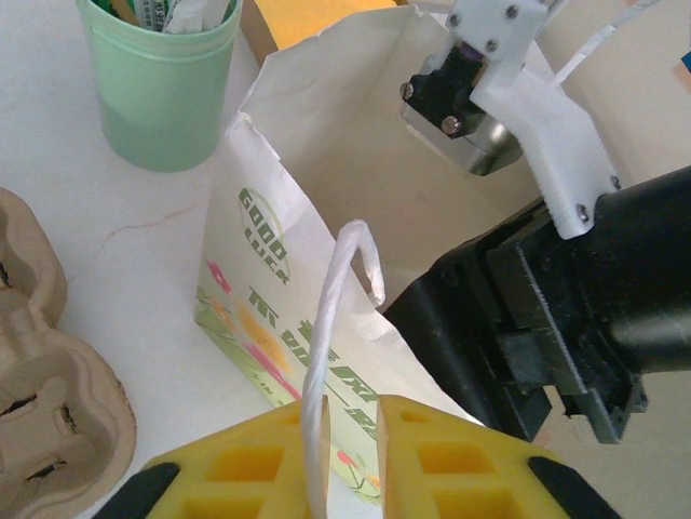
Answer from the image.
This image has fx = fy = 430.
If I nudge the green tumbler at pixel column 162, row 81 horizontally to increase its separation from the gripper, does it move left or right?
Left.
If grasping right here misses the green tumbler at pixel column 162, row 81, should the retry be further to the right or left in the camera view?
Left.
